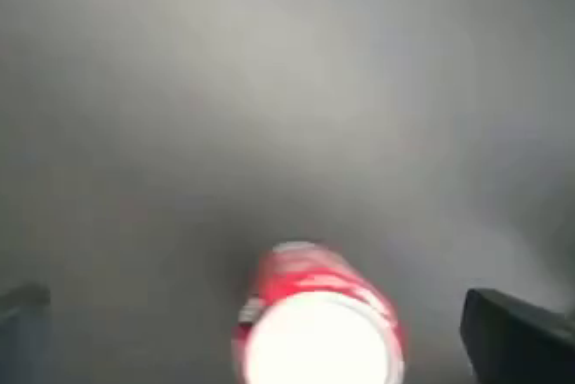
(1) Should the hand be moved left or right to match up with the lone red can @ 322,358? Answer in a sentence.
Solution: To line up with the lone red can @ 322,358, the gripper must shift right.
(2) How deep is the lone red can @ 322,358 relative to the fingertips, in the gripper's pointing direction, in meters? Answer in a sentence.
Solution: The axial distance from the jaws to the lone red can @ 322,358 is 0.077 meters.
